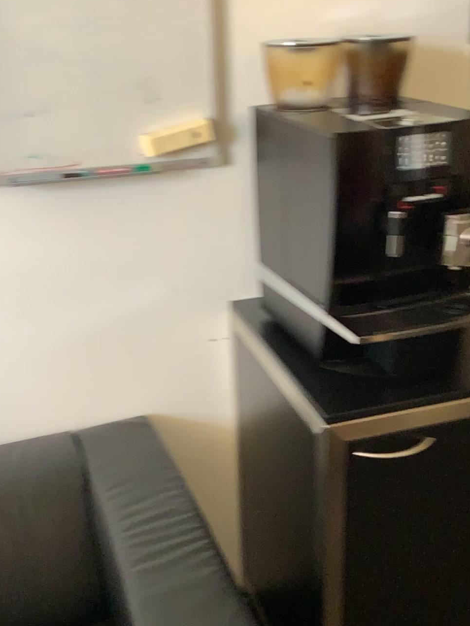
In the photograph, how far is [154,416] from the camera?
1.89 meters

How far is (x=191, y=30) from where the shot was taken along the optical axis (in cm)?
156

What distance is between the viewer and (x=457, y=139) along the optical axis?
136 cm

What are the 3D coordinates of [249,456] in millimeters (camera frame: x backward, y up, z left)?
(-1986, -371, -37)

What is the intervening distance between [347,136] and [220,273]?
60 cm

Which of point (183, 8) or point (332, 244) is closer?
point (332, 244)

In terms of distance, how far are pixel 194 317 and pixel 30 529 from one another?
1.94 ft

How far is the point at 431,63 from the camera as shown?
1.77m

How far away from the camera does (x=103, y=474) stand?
1.60 m

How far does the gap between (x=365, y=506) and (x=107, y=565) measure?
51 cm

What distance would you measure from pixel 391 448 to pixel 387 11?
3.12 ft

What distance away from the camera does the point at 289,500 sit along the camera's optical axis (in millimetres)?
2069

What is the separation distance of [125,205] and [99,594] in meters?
0.82

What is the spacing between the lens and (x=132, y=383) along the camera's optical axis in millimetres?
1834

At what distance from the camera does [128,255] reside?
1715 mm

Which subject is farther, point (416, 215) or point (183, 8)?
point (183, 8)

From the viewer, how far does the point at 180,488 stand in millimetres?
1679

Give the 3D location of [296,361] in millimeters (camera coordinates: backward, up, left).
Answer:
(-1557, -98, -125)

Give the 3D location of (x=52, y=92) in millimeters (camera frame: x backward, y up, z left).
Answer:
(-1527, 430, 355)

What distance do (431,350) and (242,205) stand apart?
0.55m
